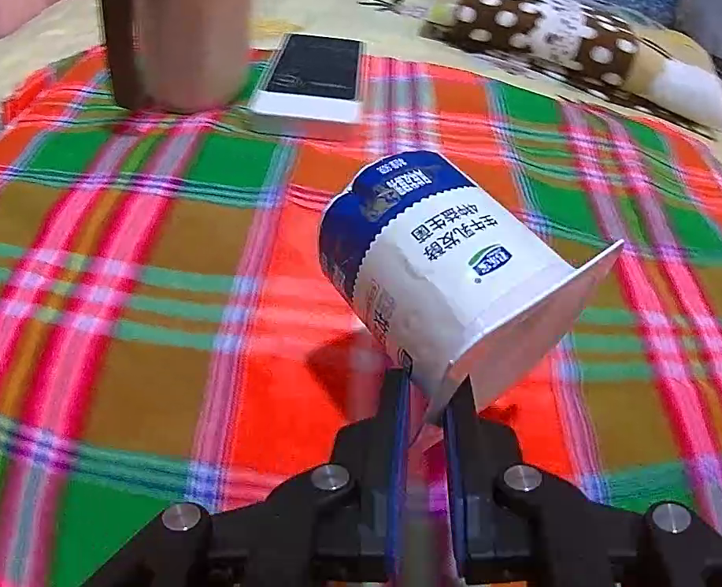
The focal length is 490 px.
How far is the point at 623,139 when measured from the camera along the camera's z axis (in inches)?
12.30

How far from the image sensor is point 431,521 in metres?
0.14

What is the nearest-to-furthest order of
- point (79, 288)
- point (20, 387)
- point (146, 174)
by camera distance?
point (20, 387) → point (79, 288) → point (146, 174)

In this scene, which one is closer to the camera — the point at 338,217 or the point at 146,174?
the point at 338,217

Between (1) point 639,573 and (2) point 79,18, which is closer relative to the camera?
(1) point 639,573

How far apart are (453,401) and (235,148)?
206mm

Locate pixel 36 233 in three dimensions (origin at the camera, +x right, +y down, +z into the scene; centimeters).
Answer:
(-15.8, -2.5, 19.6)

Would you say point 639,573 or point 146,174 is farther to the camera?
point 146,174

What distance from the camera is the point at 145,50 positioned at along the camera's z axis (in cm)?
25.6

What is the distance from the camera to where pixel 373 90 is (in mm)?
325

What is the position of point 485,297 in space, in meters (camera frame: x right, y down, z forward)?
(0.026, 0.001, 0.101)

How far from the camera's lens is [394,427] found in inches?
3.80

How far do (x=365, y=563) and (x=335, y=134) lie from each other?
0.25 metres

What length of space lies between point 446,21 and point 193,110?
50.1 cm

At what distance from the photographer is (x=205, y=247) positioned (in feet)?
0.68

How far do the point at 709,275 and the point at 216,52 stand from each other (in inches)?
13.11

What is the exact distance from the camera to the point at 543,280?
10.3 cm

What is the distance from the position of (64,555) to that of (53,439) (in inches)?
1.62

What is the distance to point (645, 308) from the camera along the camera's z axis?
0.721ft

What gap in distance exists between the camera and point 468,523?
0.233 feet

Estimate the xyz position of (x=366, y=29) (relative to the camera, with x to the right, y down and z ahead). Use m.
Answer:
(-0.002, -0.387, 0.645)

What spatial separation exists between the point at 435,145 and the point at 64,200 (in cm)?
21.5

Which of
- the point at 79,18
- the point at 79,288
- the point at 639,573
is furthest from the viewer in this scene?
the point at 79,18
